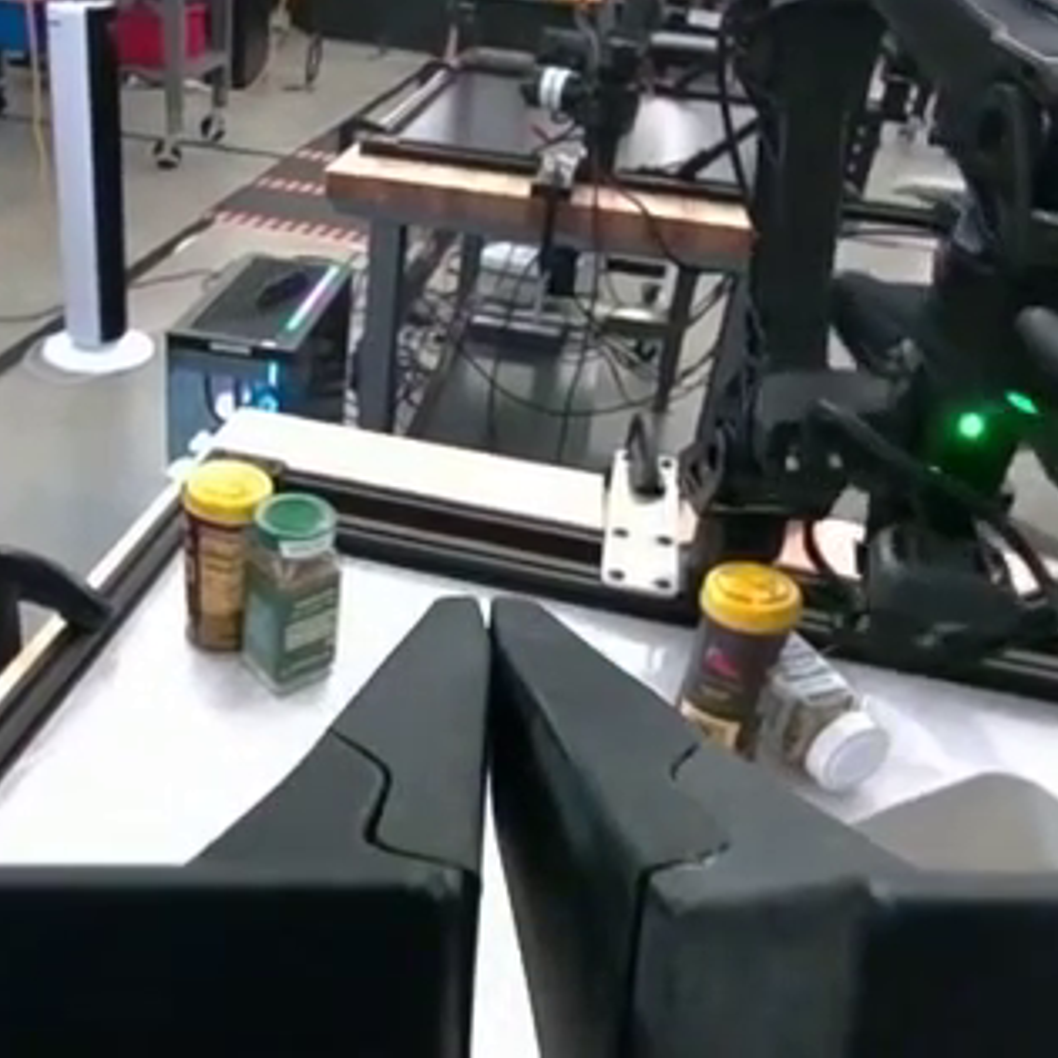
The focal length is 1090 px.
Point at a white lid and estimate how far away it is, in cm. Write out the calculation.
Location: (844, 754)
Edges: (818, 780), (875, 723)
Span in the image = sqrt((875 - 818)^2 + (780 - 723)^2) = 81 px
True span: about 4.2 cm
Depth = focal length * true span / span in the image = 1090 * 4.2 / 81 = 56.5 cm
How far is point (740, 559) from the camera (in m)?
0.696
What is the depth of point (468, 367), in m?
2.754
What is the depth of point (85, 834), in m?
0.526
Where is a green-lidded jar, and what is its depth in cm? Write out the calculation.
Location: (293, 586)
Edges: (292, 495), (292, 686)
Span in the image = 686 - 495 = 191 px
True span: about 11.2 cm
Depth = focal length * true span / span in the image = 1090 * 11.2 / 191 = 63.9 cm
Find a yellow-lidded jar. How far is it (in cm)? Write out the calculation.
Location: (226, 485)
Edges: (195, 644), (234, 460)
Span in the image = sqrt((234 - 195)^2 + (644 - 460)^2) = 188 px
True span: about 11.4 cm
Depth = focal length * true span / span in the image = 1090 * 11.4 / 188 = 66.1 cm
